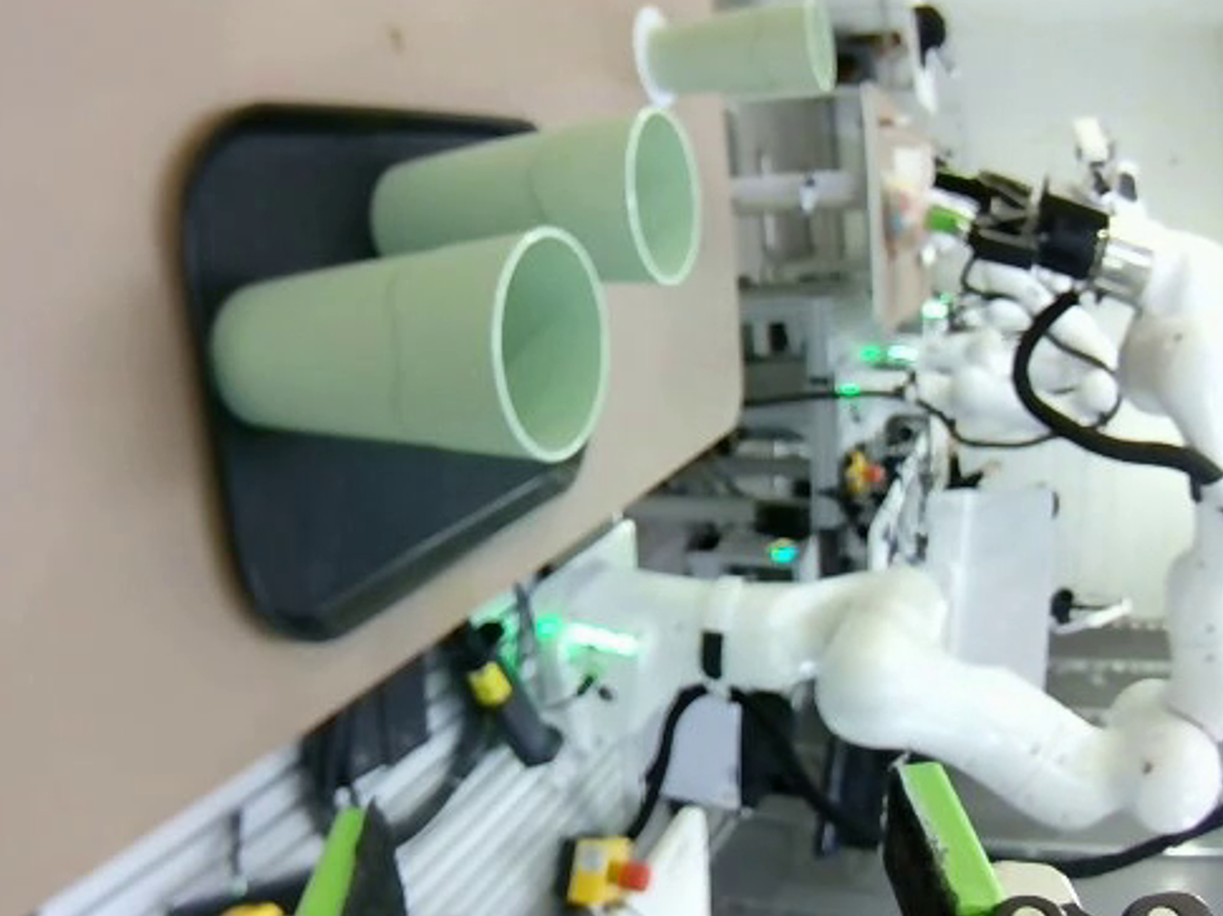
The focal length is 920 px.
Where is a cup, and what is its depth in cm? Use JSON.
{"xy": [467, 349], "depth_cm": 30.7}
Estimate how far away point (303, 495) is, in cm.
44.1
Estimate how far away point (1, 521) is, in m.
0.30
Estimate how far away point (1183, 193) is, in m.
3.94
